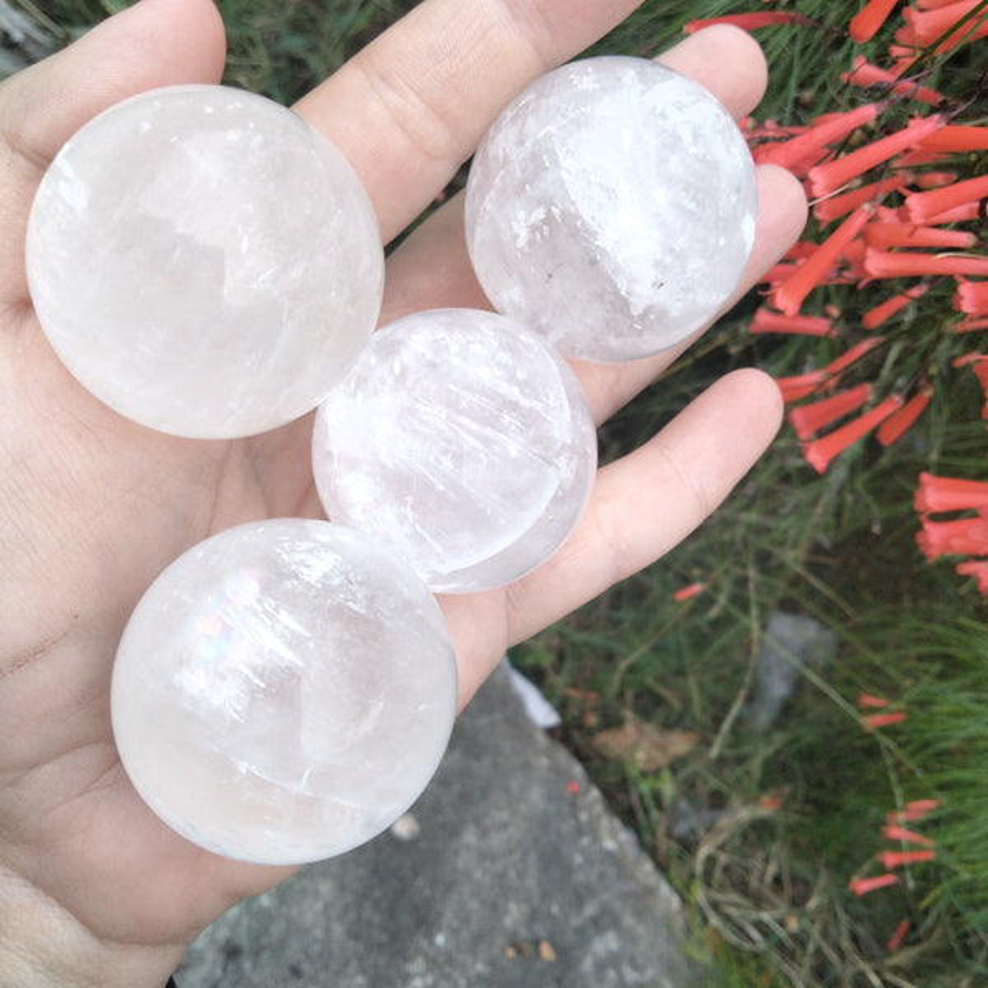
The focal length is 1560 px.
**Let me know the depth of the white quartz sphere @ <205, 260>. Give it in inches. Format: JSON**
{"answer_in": 8.4}

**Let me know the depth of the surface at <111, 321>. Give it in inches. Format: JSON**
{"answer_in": 8.5}

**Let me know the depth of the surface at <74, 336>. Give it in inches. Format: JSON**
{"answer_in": 8.6}

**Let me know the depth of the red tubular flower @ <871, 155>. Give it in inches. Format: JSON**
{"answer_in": 9.4}

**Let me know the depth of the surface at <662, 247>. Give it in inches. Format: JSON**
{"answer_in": 9.2}

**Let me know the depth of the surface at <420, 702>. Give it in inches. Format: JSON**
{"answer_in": 8.7}

